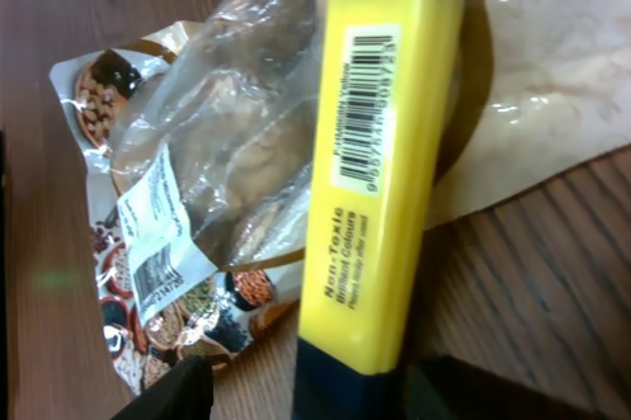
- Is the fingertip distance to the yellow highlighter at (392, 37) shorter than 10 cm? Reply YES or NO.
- YES
